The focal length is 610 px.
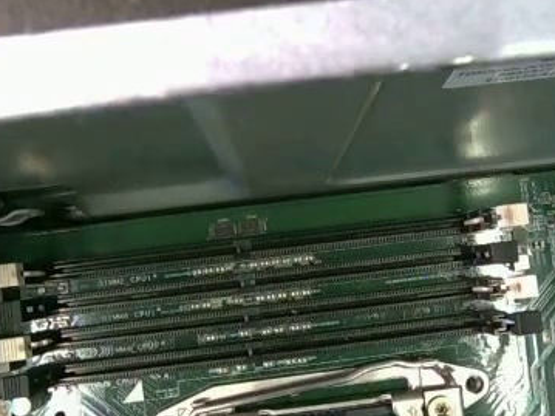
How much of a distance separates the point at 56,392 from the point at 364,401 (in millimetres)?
92

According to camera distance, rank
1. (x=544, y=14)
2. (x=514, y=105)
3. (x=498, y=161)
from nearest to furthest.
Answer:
1. (x=544, y=14)
2. (x=514, y=105)
3. (x=498, y=161)

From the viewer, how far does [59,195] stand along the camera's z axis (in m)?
0.170

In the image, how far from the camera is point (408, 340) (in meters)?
0.183

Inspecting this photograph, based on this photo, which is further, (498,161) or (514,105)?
(498,161)

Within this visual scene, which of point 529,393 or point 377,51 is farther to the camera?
point 529,393

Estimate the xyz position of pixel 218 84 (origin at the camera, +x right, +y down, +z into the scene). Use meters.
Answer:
(-0.004, -0.008, 0.040)

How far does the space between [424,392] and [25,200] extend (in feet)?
0.411

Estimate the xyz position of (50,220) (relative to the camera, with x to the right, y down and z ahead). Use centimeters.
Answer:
(-6.7, 0.4, 18.4)

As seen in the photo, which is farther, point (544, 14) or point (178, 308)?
point (178, 308)

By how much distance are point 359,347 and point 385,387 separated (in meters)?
0.014

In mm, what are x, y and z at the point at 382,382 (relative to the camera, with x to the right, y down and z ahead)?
(32, 53, 181)

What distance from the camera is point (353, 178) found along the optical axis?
17.7 centimetres

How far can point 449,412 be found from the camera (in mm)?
176

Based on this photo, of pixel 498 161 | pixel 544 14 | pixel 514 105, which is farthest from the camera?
pixel 498 161

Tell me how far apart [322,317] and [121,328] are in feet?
0.199

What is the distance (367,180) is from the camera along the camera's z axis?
182 mm

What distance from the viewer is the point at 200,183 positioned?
16.8 centimetres

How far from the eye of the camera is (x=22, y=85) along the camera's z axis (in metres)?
0.040

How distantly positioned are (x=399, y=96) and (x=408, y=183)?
3.52 inches

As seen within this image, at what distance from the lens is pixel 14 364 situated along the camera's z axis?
17.2 cm

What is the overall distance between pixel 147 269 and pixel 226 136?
0.084m

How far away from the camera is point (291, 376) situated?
18.2 cm
